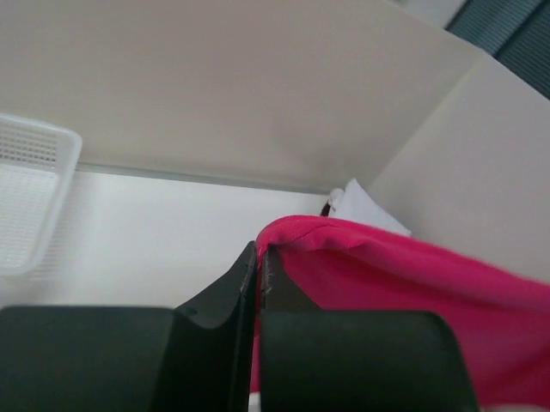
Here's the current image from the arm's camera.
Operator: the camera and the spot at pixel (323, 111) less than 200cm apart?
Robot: yep
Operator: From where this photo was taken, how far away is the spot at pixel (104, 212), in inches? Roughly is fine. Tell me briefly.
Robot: Measured from the camera, the spot at pixel (104, 212) is 28in away.
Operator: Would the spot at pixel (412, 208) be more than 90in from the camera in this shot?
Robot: nope
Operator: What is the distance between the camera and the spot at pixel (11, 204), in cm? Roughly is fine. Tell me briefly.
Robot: The distance between the lens and the spot at pixel (11, 204) is 64cm.
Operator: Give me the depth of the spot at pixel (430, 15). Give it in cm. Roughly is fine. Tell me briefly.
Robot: The spot at pixel (430, 15) sits 84cm from the camera.
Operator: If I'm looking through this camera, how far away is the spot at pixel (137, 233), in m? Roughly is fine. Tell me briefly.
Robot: Measured from the camera, the spot at pixel (137, 233) is 0.72m away.
